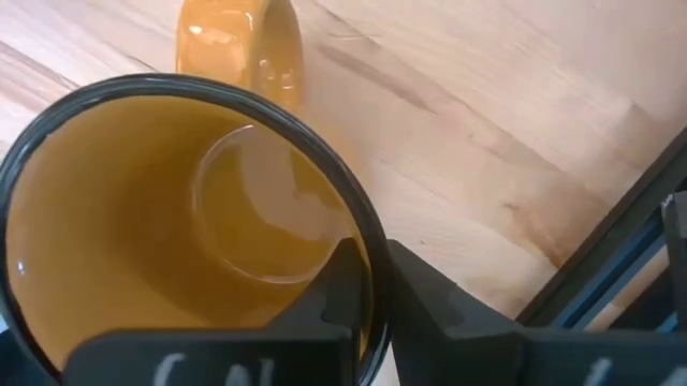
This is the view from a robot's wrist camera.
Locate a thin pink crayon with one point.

Not in this picture

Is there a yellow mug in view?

Yep

